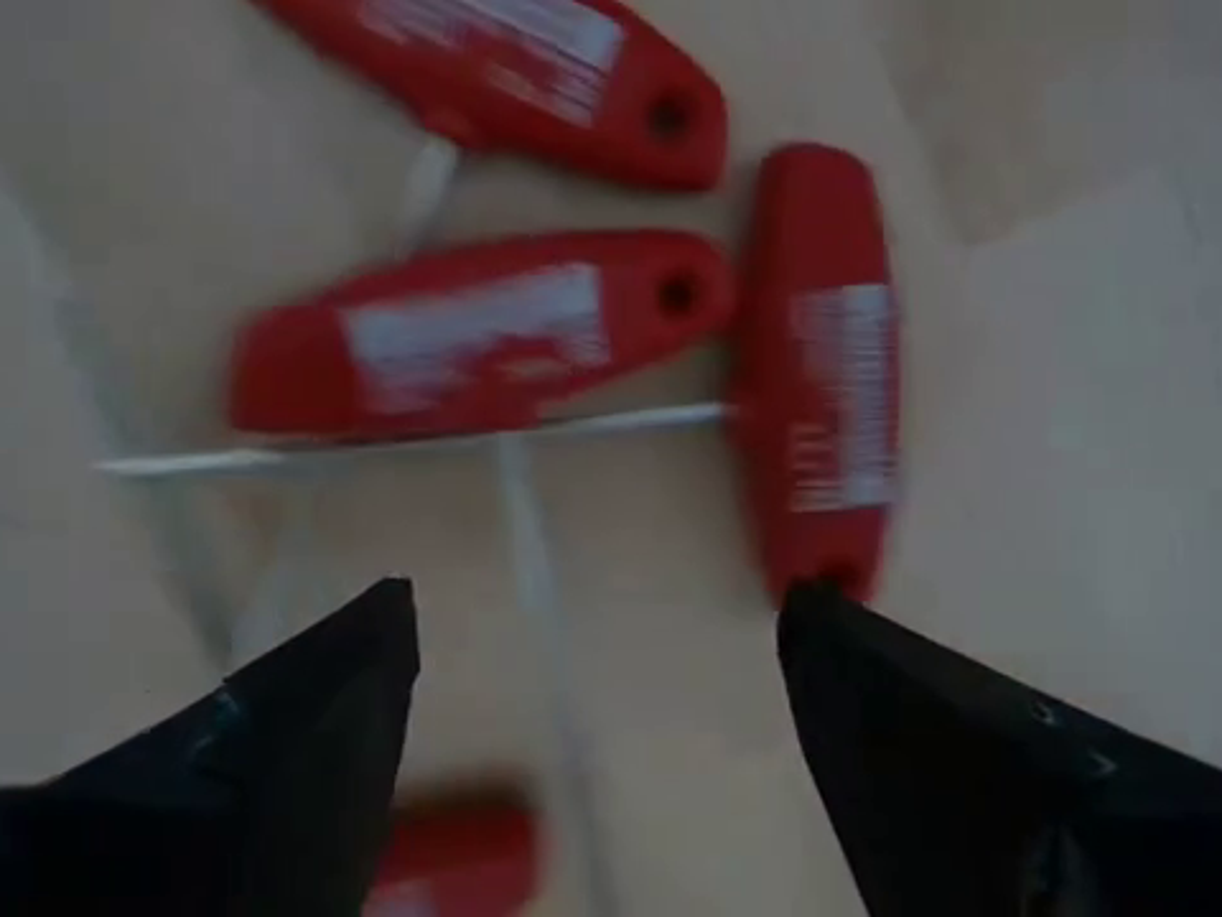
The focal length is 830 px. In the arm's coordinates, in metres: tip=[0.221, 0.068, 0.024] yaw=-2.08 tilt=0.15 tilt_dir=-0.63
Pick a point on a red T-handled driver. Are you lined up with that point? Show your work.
Red T-handled driver: pixel (818, 355)
Where the gripper would land: (581, 540)
Gap right in the image ≈ 0.032 m
Gap up in the image ≈ 0.031 m
Image right, in the arm's axes = (cos(yaw), sin(yaw)) = (cos(-2.08), sin(-2.08)) = (-0.487, -0.873)
Image up, in the arm's axes = (-sin(yaw), cos(yaw)) = (0.873, -0.487)
Move = gap right × image right + gap up × image up = 0.032 × (-0.487, -0.873) + 0.031 × (0.873, -0.487) = (0.011, -0.043) m
Goal = tip + move = (0.221, 0.068) + (0.011, -0.043) = (0.232, 0.025) m
Length of the move = √(0.011² + (-0.043)²) = 0.044 m
Lined up (within 0.02 m)? 0.044 ≥ 0.02, so no
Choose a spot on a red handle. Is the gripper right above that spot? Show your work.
Red handle: pixel (553, 80)
Where the gripper would land: (581, 540)
Gap right in the image ≈ -0.006 m
Gap up in the image ≈ 0.068 m
Image right, in the arm's axes = (cos(yaw), sin(yaw)) = (cos(-2.08), sin(-2.08)) = (-0.487, -0.873)
Image up, in the arm's axes = (-sin(yaw), cos(yaw)) = (0.873, -0.487)
Move = gap right × image right + gap up × image up = -0.006 × (-0.487, -0.873) + 0.068 × (0.873, -0.487) = (0.062, -0.028) m
Goal = tip + move = (0.221, 0.068) + (0.062, -0.028) = (0.283, 0.040) m
Length of the move = √(0.062² + (-0.028)²) = 0.068 m
Lined up (within 0.02 m)? 0.068 ≥ 0.02, so no
